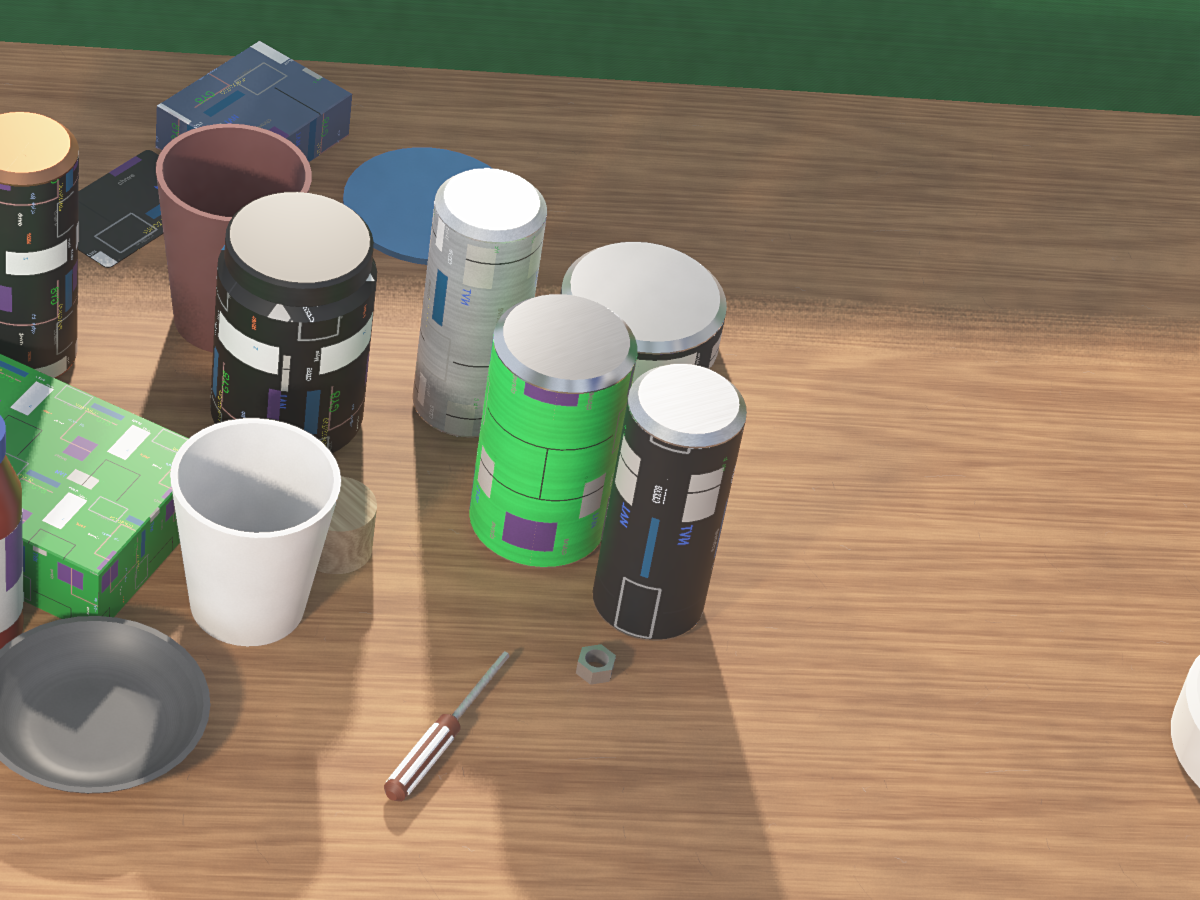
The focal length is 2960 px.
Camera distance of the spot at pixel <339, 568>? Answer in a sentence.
The distance between the lens and the spot at pixel <339, 568> is 4.5 ft.
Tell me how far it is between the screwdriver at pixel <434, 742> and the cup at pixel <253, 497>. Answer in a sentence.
The estimated distance from the cup at pixel <253, 497> to the screwdriver at pixel <434, 742> is 0.5 ft.
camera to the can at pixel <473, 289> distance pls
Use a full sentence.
The distance between the camera and the can at pixel <473, 289> comes out to 4.6 ft.
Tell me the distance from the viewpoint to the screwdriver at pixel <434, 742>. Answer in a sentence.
The screwdriver at pixel <434, 742> has a depth from the camera of 4.3 ft.
